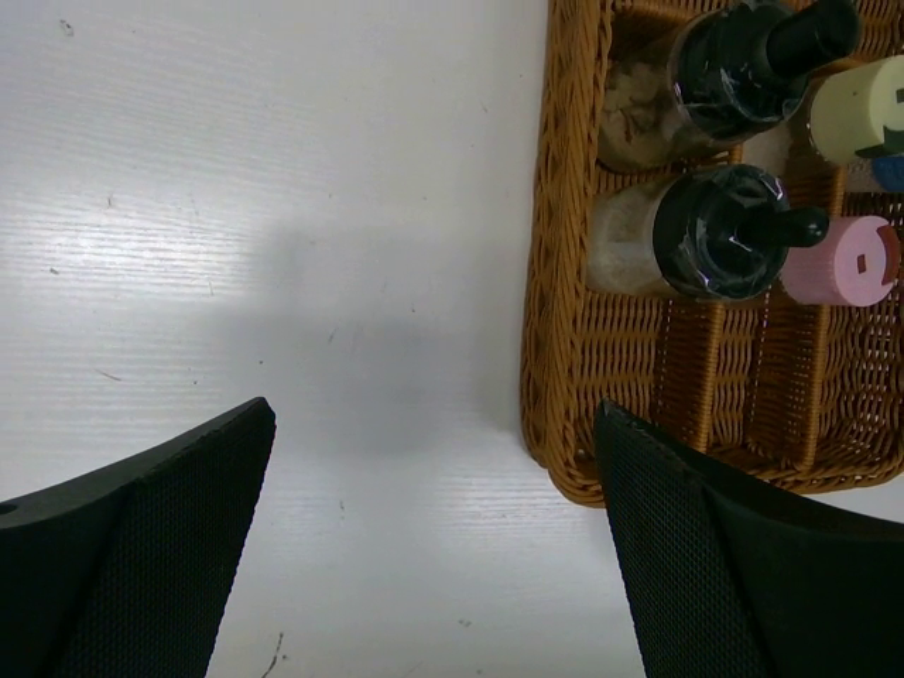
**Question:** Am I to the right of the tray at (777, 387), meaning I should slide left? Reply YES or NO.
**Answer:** NO.

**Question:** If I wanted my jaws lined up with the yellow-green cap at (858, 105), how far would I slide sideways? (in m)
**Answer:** Right: 0.207 m.

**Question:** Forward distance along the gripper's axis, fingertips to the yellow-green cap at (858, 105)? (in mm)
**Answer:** Roughly 186 mm.

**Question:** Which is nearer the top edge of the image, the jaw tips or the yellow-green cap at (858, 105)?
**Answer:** The yellow-green cap at (858, 105).

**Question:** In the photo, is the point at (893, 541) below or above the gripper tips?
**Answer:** Below.

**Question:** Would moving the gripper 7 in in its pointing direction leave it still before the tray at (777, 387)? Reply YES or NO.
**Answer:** NO.

